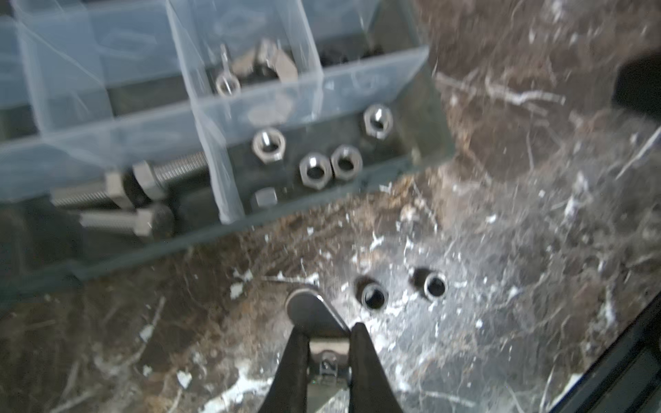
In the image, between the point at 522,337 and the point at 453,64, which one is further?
the point at 453,64

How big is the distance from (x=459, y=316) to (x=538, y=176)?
0.465ft

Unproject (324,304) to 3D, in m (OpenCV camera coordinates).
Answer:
(-0.001, 0.035, 0.088)

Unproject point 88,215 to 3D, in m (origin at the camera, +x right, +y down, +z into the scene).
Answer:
(-0.156, 0.006, 0.150)

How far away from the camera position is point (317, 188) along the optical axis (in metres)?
0.173

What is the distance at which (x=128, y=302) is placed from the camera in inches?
6.38

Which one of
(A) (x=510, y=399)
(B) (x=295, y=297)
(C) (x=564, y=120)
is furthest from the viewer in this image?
(C) (x=564, y=120)

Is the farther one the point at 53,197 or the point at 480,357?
the point at 480,357

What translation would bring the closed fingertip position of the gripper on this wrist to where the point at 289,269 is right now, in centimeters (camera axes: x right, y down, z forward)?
(-2.9, -0.5, 8.3)

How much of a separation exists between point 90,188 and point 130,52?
8.8cm

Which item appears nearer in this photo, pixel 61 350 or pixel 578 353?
pixel 61 350

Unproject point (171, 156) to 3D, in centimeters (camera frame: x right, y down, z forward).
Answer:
(-10.8, -3.2, 16.0)

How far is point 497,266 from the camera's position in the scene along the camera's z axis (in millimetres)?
198

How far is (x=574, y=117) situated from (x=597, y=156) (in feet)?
0.136

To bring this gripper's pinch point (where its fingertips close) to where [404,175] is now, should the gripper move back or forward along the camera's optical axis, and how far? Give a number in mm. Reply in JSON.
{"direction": "forward", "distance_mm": 57}

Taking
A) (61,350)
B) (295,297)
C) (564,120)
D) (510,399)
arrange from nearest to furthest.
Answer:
(295,297), (61,350), (510,399), (564,120)

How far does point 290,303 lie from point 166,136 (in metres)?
0.122

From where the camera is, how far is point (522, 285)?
199 mm

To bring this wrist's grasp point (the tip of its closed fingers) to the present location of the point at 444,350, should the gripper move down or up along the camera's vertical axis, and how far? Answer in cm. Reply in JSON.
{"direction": "down", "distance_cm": 5.7}

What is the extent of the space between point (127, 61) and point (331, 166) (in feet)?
0.508

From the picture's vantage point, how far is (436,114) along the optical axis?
0.155 meters

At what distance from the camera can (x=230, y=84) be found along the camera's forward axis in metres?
0.174

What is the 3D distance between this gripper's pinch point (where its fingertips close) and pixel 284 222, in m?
0.101

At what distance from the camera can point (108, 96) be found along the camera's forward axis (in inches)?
6.89

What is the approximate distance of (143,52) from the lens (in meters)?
0.156

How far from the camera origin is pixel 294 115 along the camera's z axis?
0.169m

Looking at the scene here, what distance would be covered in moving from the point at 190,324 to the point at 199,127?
0.422 ft
